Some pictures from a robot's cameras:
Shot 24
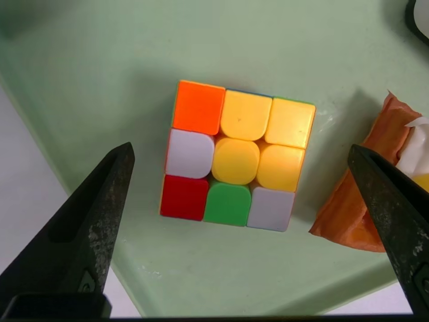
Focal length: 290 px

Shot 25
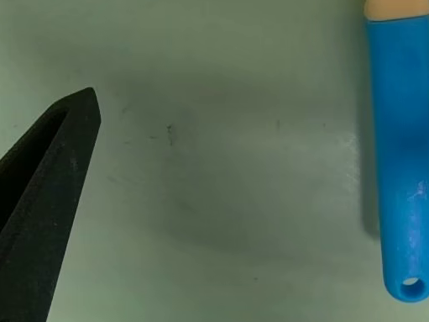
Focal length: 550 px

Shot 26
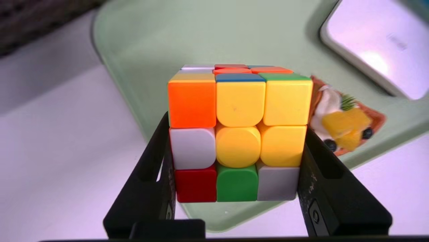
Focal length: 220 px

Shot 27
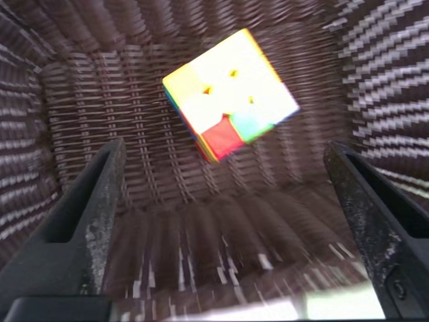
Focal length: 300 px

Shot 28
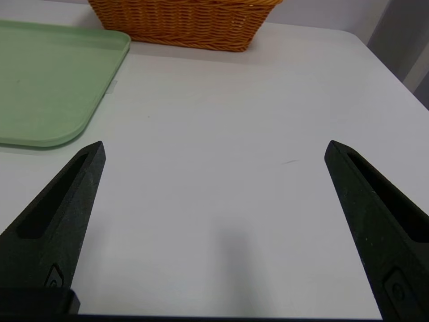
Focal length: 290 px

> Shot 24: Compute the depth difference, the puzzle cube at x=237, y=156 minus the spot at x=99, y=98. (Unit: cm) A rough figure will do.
-5 cm.
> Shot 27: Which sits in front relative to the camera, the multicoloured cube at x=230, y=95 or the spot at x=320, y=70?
The multicoloured cube at x=230, y=95.
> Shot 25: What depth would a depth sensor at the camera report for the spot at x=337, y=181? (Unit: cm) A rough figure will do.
16 cm.
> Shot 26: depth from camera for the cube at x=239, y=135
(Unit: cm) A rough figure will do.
10 cm.
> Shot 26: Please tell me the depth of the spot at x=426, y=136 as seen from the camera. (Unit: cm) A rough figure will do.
26 cm.
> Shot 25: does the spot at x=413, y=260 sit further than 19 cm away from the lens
No.
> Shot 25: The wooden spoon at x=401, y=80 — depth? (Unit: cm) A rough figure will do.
12 cm.
